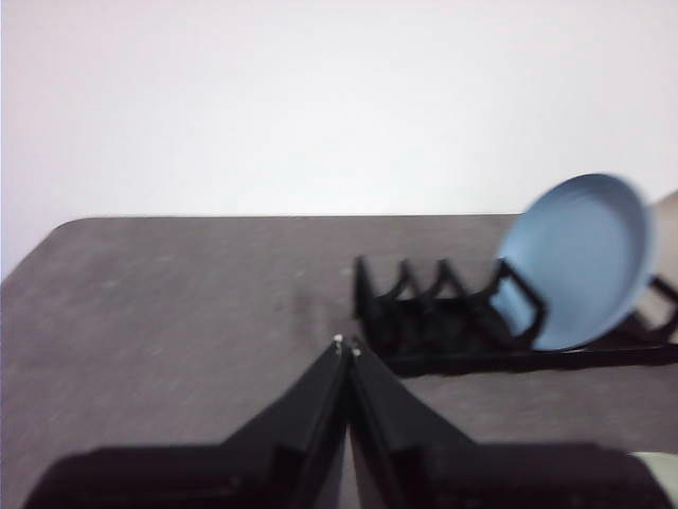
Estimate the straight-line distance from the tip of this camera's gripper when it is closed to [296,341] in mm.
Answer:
400

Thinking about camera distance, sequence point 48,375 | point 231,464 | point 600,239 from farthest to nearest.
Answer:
1. point 600,239
2. point 48,375
3. point 231,464

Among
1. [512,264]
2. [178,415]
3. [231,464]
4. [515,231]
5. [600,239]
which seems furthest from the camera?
[515,231]

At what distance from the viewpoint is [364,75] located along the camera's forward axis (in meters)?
0.740

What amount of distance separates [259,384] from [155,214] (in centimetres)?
45.0

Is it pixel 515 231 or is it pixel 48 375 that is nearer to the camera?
pixel 48 375

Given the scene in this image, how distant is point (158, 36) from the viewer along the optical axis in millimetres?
683

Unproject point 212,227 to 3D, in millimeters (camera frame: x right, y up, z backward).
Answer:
(-213, 45, -765)

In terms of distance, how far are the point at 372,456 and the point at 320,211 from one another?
29.77 inches

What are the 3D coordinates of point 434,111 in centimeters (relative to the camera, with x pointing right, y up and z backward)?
(14.2, 23.2, -77.8)

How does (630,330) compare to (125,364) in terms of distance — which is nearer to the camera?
(125,364)

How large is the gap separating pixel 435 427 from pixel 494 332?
471mm

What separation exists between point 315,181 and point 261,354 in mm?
384

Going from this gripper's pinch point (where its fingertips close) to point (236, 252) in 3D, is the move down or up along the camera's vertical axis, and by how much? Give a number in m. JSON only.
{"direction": "up", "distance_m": 0.031}

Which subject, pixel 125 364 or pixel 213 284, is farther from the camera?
pixel 213 284

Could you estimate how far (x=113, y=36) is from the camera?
67.5 centimetres

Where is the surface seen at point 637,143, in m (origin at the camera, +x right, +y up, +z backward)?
(0.504, 0.194, -0.840)

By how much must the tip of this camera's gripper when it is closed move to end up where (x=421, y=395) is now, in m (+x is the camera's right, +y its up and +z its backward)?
(0.072, -0.107, -0.331)

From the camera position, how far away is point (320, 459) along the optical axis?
8.6 cm

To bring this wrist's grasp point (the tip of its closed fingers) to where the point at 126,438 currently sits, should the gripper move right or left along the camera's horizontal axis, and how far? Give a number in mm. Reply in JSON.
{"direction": "left", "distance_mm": 183}

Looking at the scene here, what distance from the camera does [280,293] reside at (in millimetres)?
607

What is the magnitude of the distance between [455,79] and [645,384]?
1.659 feet

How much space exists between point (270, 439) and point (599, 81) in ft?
2.877

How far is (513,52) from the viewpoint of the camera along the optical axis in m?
0.749

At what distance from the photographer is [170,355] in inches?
19.41

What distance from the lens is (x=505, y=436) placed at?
0.425 m

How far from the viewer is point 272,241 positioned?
73.2 cm
